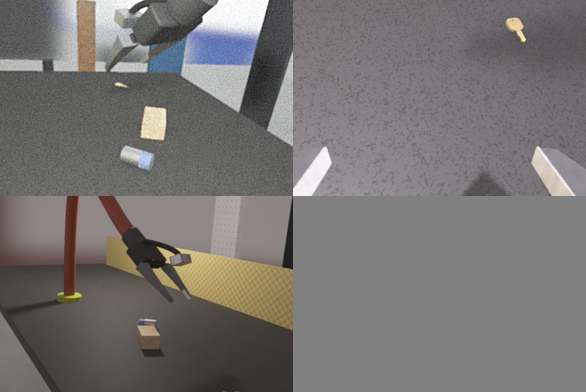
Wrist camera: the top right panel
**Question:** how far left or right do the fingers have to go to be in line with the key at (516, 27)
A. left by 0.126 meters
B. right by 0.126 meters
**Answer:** B

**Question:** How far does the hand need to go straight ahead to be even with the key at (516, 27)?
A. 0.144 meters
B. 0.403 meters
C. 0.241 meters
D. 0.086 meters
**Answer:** C

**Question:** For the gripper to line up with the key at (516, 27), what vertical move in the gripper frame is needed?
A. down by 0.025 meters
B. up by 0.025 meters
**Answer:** B

